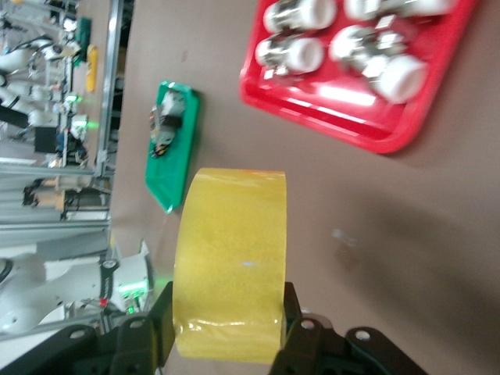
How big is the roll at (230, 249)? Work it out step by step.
Physical size: about 9.7 cm
Endpoints: (225, 360), (234, 169)
Apparent size = sqrt((234 - 225)^2 + (360 - 169)^2) = 191 px
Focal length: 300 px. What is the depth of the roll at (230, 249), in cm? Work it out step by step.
Depth = focal length * physical size / apparent size = 300 * 9.7 / 191 = 15.2 cm
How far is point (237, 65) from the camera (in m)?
0.599
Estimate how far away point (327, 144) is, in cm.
40.3
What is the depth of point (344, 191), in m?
0.379
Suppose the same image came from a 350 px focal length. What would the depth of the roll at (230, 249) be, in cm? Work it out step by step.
Depth = focal length * physical size / apparent size = 350 * 9.7 / 191 = 17.8 cm
